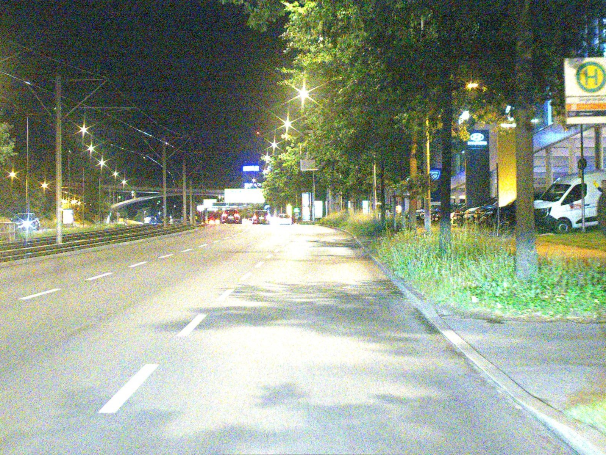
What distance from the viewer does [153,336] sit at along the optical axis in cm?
1588

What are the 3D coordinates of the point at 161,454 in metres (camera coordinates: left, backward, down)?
(0.90, -8.22, 1.43)

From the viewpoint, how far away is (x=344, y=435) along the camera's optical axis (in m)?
9.04

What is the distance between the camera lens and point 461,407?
1038 centimetres

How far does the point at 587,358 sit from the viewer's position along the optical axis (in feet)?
43.4

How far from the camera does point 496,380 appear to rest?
476 inches

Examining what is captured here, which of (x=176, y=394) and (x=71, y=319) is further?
(x=71, y=319)

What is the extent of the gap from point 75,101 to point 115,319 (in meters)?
40.8

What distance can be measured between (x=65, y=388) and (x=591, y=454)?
491cm

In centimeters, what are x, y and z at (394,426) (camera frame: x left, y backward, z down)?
(-66, -934, 142)

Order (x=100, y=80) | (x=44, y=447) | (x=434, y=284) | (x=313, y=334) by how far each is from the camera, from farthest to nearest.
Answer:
1. (x=100, y=80)
2. (x=434, y=284)
3. (x=313, y=334)
4. (x=44, y=447)

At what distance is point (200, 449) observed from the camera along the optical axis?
8.53m

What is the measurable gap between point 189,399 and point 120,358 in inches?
114

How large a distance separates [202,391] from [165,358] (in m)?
2.49

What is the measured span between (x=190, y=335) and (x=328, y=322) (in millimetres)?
2750

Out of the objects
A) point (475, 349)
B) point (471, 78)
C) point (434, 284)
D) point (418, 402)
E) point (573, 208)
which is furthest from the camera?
point (573, 208)

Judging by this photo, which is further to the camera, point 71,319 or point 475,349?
point 71,319

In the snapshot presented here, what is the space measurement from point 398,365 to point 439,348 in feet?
6.85

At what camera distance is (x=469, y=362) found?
13590mm

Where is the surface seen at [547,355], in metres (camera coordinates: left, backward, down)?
(-2.60, -13.84, 1.35)

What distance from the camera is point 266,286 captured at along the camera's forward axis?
84.9 feet

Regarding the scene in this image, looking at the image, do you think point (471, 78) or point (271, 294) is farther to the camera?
point (471, 78)

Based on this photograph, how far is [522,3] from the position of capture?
22433mm
